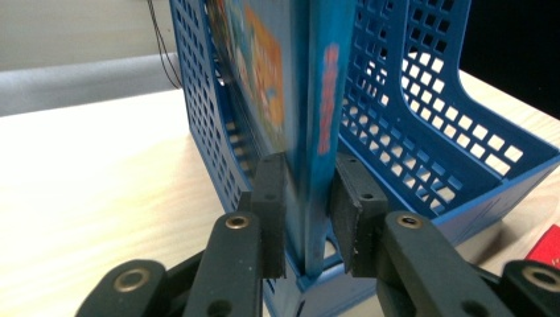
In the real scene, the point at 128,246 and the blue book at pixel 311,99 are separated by 22cm, point to point.
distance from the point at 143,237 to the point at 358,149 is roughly 24cm
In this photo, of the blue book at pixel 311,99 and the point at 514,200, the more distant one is the point at 514,200.
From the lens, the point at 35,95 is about 148cm away.
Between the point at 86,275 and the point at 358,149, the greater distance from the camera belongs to the point at 358,149.
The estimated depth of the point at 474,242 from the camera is 26cm.
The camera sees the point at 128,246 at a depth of 23cm.
